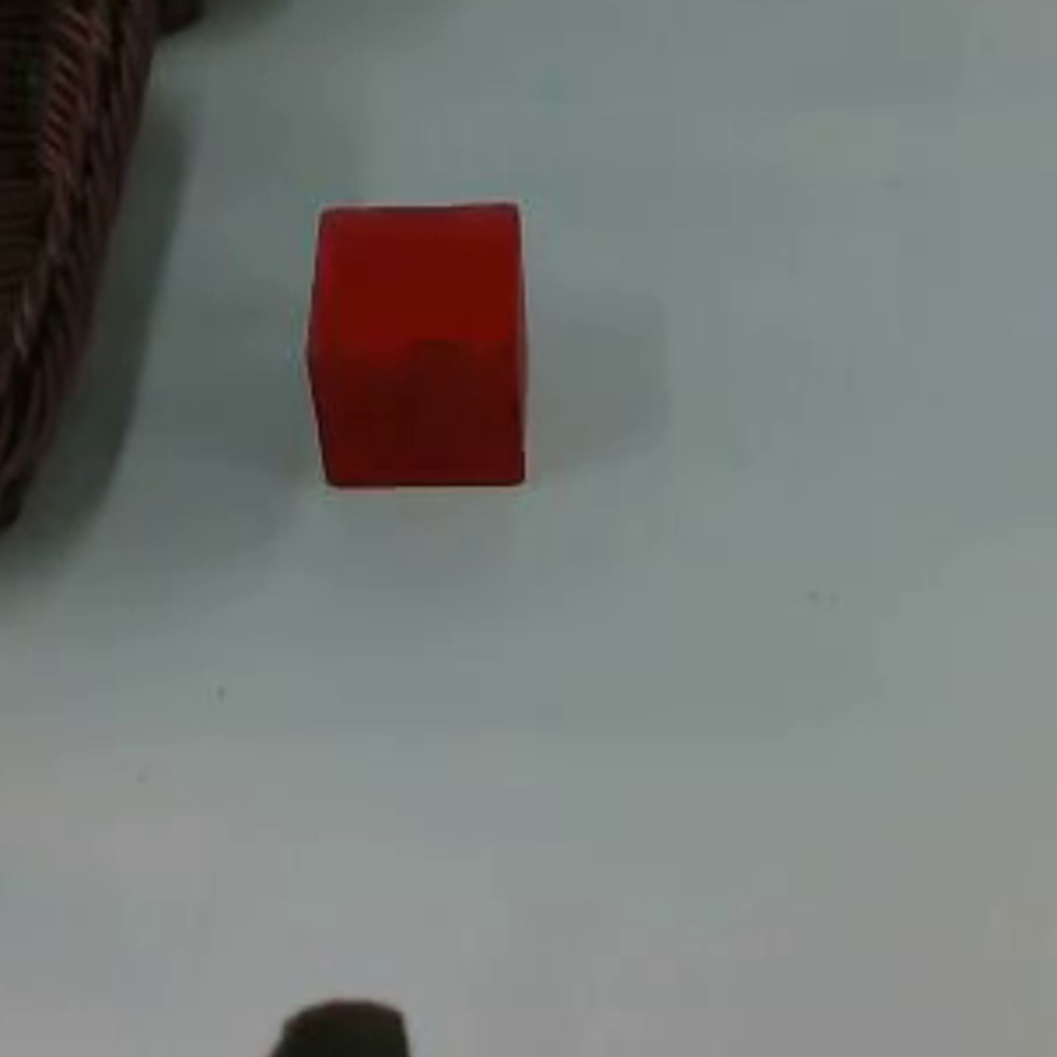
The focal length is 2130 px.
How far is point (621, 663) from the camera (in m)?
0.48
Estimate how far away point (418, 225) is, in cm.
50.8
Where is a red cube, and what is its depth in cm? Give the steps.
Position in the image: (414, 348)
Opposite edges: (416, 208), (416, 488)
Apparent span = 488 − 208 = 280 px
True span ≈ 6.7 cm
Distance = focal length × true span / apparent span = 2130 × 6.7 / 280 = 51.0 cm
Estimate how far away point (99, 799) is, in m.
0.47
